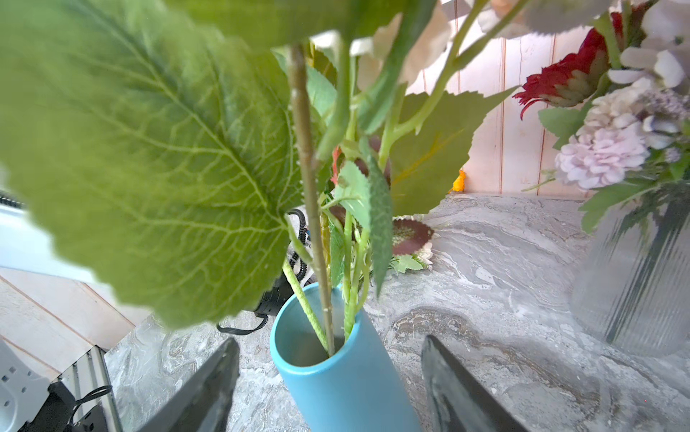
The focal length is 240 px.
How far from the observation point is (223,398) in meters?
0.080

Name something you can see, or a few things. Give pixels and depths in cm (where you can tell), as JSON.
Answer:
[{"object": "ribbed clear vase", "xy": [634, 284]}, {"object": "blue vase", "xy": [347, 382], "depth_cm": 14.9}]

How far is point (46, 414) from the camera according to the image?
1.024 feet

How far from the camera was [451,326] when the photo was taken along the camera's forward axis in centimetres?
34.6

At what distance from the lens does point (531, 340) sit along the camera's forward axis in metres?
0.302

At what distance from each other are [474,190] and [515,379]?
409 mm

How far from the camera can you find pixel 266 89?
0.203 feet

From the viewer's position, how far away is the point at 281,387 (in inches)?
14.28

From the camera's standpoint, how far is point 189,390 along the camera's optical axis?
0.222 feet

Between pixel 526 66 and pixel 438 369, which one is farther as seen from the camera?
pixel 526 66

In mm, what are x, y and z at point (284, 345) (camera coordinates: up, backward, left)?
(-93, -179, 32)

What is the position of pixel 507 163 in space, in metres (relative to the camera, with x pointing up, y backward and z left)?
(0.097, -0.517, -0.387)

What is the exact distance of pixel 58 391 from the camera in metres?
0.332

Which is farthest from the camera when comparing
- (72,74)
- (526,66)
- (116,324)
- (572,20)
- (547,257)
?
(116,324)

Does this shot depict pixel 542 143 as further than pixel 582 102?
Yes

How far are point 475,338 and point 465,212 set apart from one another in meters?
0.267

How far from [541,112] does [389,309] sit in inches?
12.40

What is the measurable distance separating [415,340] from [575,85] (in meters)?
0.320
